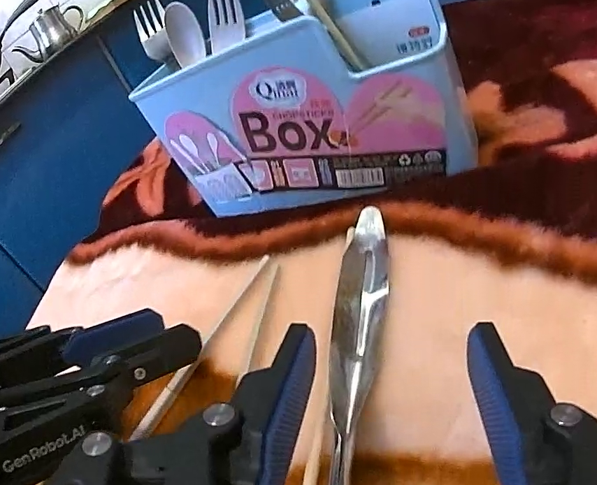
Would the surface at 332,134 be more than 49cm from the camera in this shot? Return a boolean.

False

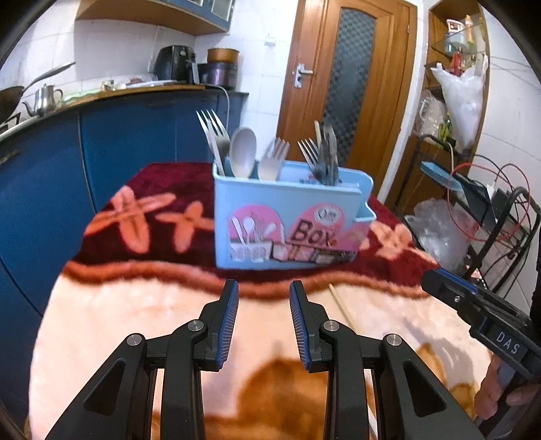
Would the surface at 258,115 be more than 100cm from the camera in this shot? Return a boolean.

True

